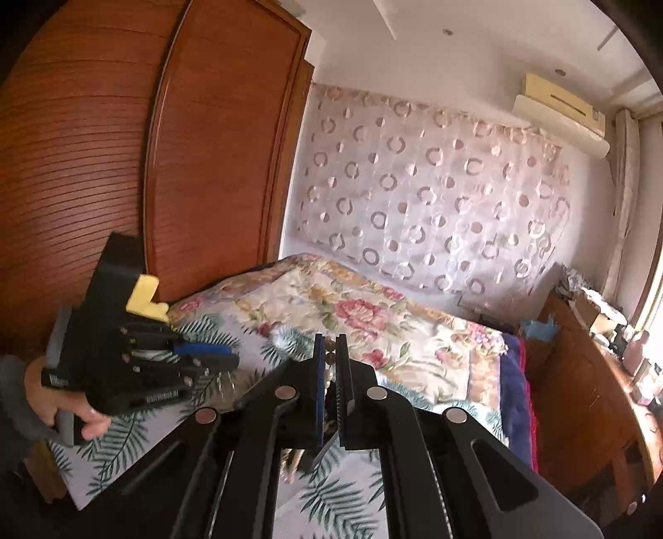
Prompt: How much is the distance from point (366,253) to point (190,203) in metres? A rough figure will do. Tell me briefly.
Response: About 1.56 metres, straight-line.

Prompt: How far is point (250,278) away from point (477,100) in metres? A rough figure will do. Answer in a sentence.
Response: I get 2.08 metres.

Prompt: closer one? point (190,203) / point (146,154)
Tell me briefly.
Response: Point (146,154), it seems.

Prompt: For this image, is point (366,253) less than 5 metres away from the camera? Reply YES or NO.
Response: YES

